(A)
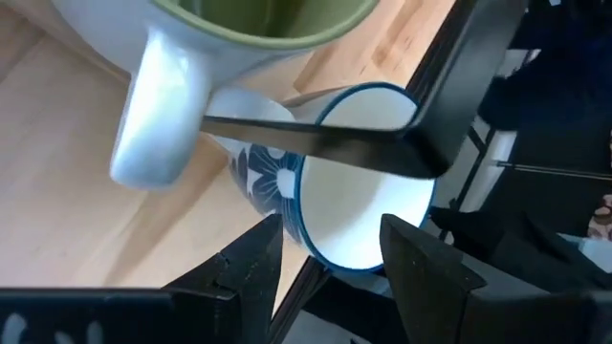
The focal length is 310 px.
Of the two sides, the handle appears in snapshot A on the left.
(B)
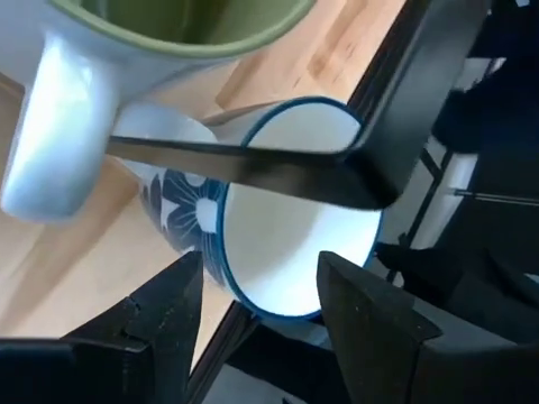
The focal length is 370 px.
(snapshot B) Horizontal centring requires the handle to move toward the right.
